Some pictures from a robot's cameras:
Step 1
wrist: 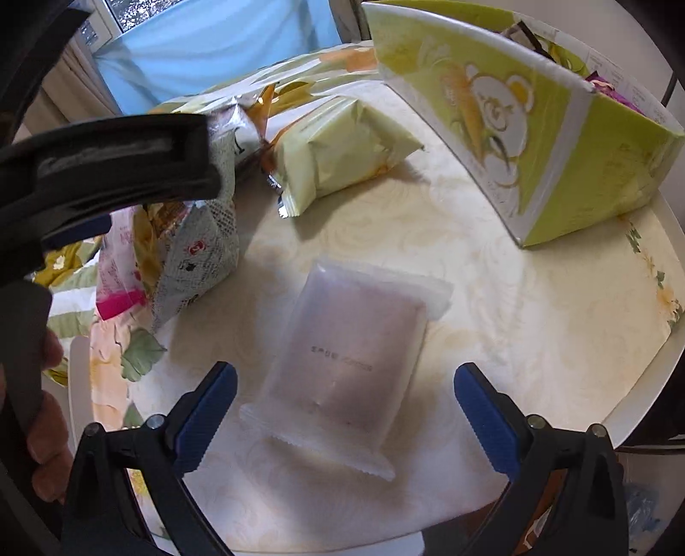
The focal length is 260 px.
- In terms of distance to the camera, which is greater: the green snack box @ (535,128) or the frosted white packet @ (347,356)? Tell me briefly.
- The frosted white packet, I'd say.
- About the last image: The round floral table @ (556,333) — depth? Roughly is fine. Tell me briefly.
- 0.12 m from the camera.
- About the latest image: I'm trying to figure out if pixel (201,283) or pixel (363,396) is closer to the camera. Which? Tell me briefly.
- Pixel (363,396), it seems.
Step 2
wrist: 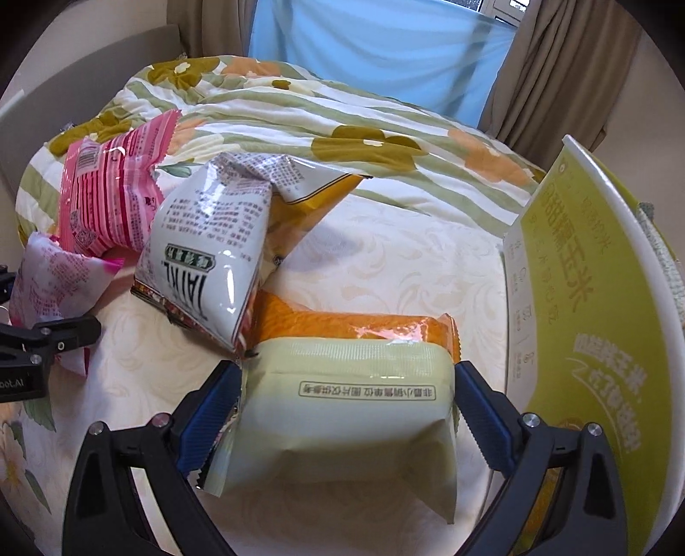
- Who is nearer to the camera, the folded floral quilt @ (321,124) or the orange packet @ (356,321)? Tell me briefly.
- Going with the orange packet.
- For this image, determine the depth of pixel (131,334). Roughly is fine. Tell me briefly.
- Roughly 0.12 m.
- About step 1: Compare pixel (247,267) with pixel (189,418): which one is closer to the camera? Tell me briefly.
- That's pixel (189,418).
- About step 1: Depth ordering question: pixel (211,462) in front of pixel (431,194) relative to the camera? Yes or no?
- yes
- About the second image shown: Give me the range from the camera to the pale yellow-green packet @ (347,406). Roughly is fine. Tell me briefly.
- That's 0.08 m.
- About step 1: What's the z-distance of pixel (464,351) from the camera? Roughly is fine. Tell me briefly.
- I'd say 0.13 m.
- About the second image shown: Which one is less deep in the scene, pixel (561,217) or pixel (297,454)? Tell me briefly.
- The closer one is pixel (297,454).
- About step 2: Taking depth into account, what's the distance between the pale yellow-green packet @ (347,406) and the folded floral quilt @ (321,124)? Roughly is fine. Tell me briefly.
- Estimated: 0.70 m.
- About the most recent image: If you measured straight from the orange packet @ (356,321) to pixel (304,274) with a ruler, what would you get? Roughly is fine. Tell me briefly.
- About 0.07 m, straight-line.
